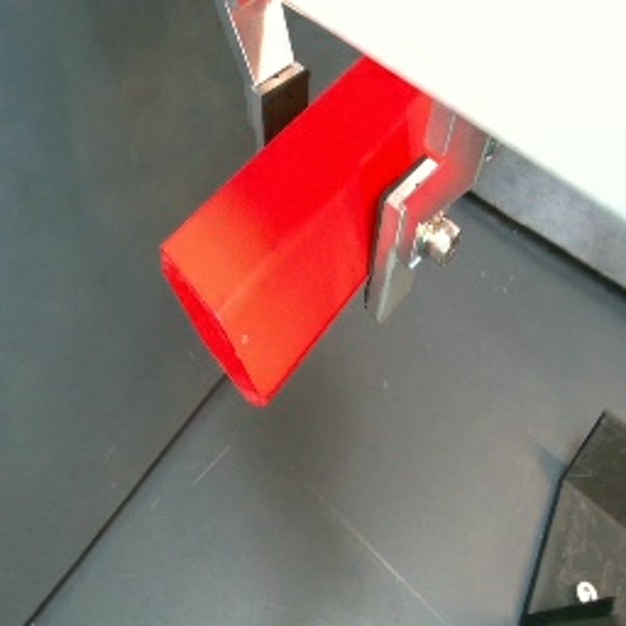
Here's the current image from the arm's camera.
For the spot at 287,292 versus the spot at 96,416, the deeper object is the spot at 96,416.
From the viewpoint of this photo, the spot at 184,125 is 24 cm away.
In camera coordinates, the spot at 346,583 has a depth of 22 cm.
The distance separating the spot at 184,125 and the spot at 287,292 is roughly 17 cm.
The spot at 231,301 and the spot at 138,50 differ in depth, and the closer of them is the spot at 231,301.
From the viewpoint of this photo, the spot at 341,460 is 25 cm away.
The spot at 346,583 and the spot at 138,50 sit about 26 cm from each other.
